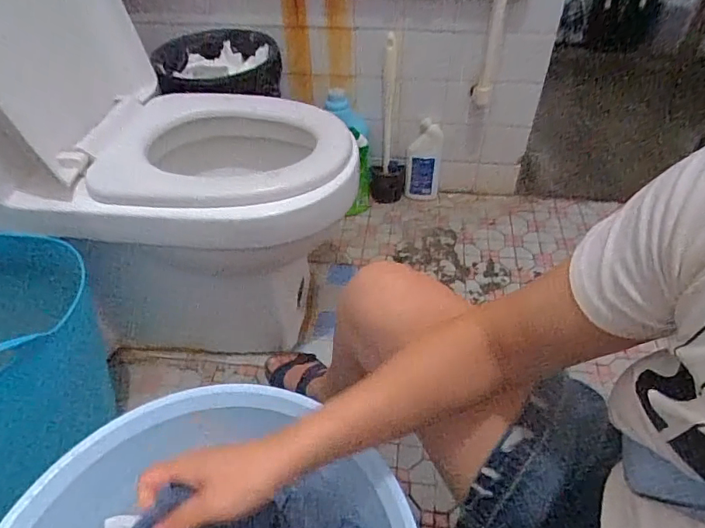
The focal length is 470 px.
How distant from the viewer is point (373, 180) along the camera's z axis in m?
1.258

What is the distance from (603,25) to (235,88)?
2030mm

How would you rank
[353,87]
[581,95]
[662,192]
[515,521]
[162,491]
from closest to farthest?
[662,192] → [162,491] → [515,521] → [353,87] → [581,95]

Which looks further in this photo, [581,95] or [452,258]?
[581,95]

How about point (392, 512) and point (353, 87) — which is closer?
point (392, 512)

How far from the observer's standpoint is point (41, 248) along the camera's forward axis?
0.720 meters

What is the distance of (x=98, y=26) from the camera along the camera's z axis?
32.79 inches

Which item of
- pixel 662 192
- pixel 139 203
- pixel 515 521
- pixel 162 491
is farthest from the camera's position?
pixel 139 203

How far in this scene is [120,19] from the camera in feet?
2.697

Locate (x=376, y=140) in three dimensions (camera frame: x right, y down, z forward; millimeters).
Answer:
(64, -322, 1221)

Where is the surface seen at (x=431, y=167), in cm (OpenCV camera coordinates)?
(21.2, -26.0, 125.9)

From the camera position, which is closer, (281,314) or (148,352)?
(148,352)

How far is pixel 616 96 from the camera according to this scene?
2338 millimetres

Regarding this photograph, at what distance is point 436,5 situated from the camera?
1.020m

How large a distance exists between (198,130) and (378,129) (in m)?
0.501

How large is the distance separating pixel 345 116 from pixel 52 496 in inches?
36.90

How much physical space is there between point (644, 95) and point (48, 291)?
2.575m

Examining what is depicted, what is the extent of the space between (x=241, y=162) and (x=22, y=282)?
42.3 centimetres

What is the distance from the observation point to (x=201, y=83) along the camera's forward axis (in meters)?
0.974

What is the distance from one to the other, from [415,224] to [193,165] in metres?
0.595

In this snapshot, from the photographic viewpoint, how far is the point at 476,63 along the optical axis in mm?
1096

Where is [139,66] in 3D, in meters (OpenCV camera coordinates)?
(-0.411, -0.381, 0.902)

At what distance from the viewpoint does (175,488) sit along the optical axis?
34.6 cm
